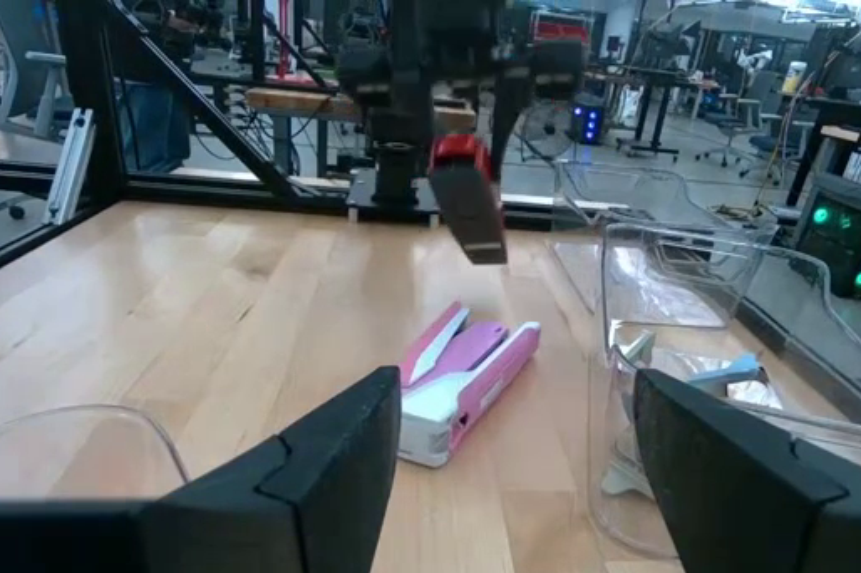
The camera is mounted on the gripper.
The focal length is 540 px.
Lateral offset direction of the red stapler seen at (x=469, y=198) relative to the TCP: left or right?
Left
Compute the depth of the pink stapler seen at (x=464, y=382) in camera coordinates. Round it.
~34 cm
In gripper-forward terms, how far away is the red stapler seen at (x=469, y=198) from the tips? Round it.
~32 cm
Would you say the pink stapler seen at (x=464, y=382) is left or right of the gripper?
Left
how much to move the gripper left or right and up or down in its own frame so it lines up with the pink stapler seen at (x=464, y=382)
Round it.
Left by 2 cm, then down by 11 cm
